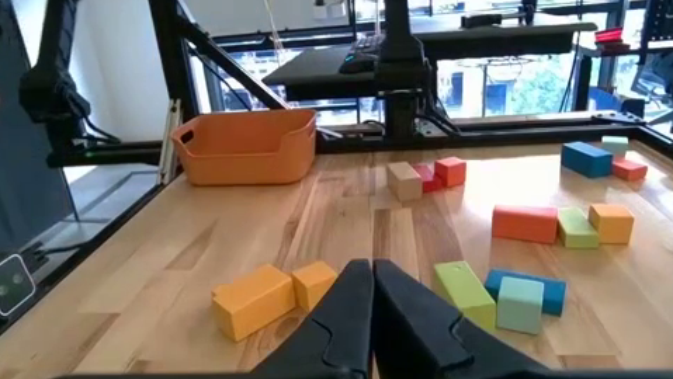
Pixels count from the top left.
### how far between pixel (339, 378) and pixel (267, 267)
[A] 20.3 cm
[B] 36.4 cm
B

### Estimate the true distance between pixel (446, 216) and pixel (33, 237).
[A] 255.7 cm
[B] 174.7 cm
A

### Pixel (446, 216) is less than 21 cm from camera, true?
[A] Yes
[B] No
B

